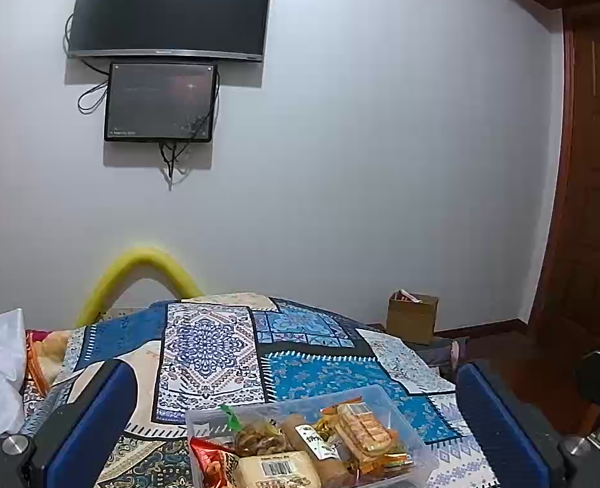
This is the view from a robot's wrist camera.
Please report the distance between the lens and the point at (0, 152). (Unit: metres)
Answer:
1.15 meters from the camera.
Depth to the point at (331, 152), please. (Unit: metres)
Answer:
It's 1.55 meters away.
Can you tell me whether the point at (273, 129) or the point at (518, 236) is closer to the camera?
Answer:
It's the point at (273, 129).
Can you tell how far the point at (159, 166) is from the camera (metres)?
Answer:
It's roughly 1.37 meters from the lens.
what's the real distance the point at (273, 129) to the point at (143, 84)
(Unit: metres)
Answer:
0.53 meters or so.
Is the point at (207, 18) more than 0.5 meters from where the picture was taken? Yes or no?
Answer:
Yes
Checking: how far is the point at (143, 84) from my camera right now (metres)?
Answer:
Estimated at 1.20 meters.
